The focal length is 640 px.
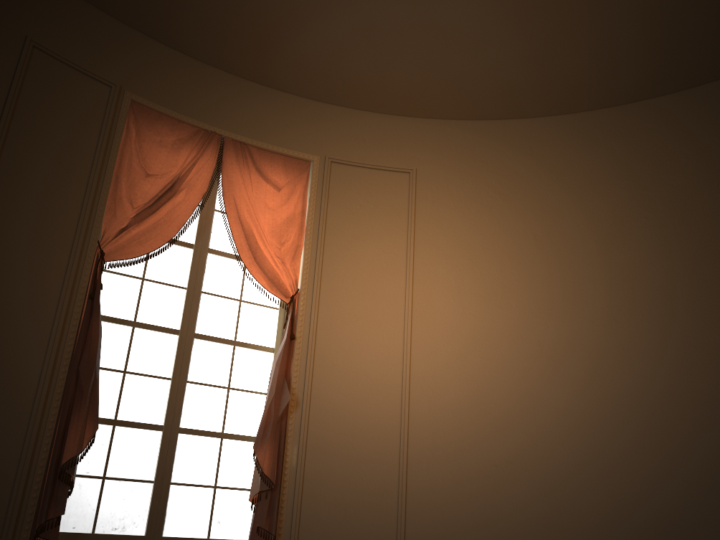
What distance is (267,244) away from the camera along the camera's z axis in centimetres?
448

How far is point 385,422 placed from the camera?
4.15 m

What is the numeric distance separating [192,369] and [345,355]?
998 millimetres

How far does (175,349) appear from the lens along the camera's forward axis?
414 cm

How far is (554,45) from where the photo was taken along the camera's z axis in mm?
4329

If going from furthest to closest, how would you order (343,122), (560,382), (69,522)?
(343,122), (560,382), (69,522)

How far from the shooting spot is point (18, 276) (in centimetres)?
354

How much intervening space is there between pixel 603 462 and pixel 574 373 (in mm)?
600

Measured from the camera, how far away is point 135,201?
4122mm

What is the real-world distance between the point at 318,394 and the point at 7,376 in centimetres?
177

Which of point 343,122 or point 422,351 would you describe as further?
point 343,122

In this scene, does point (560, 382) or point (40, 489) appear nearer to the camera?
point (40, 489)

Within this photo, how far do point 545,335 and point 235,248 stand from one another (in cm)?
220

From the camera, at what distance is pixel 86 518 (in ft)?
11.8

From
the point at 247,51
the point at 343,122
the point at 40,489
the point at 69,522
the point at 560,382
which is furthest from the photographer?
the point at 343,122

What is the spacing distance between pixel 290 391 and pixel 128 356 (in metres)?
1.02

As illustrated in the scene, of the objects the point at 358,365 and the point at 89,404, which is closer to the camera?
the point at 89,404

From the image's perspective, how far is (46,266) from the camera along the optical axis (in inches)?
144

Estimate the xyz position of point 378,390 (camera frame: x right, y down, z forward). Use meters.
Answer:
(0.12, 0.81, 4.23)

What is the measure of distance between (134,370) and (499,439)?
2360 mm

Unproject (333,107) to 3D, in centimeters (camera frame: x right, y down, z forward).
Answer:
(-21, -126, 506)

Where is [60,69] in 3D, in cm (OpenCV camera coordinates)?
(-183, -122, 404)

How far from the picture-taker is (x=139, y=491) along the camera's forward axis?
3.76 m
